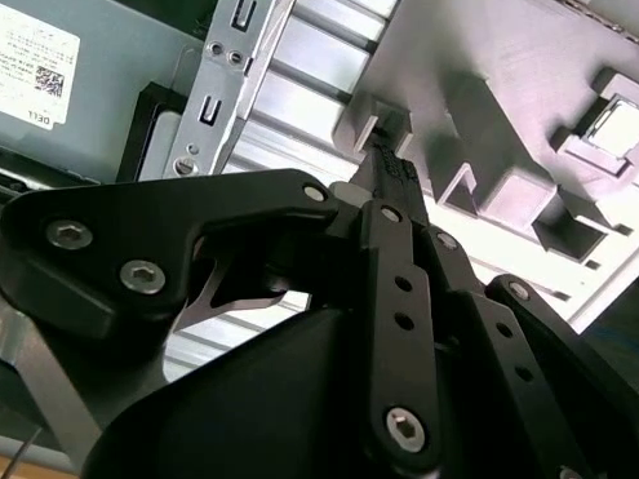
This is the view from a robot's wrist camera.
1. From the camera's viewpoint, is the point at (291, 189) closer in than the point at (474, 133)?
Yes
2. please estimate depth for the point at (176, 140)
About 0.194 metres
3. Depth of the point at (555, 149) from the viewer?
About 0.351 metres
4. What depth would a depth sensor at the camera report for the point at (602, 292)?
About 0.443 metres
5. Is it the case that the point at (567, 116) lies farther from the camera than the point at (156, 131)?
Yes
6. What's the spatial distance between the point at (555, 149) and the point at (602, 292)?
About 0.167 metres
